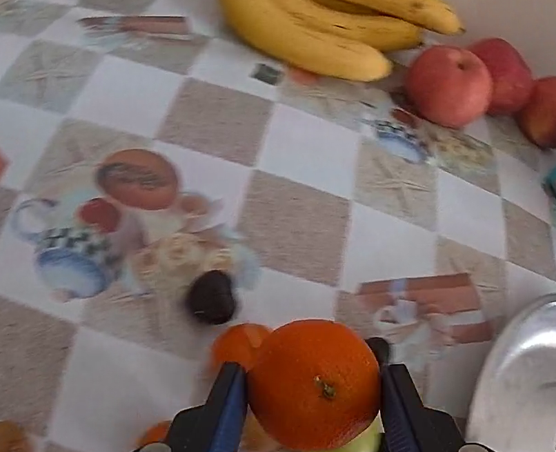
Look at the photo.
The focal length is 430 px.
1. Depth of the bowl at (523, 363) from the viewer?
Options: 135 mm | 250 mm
250 mm
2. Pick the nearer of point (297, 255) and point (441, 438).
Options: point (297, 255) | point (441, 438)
point (441, 438)
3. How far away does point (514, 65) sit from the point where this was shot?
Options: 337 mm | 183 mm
337 mm
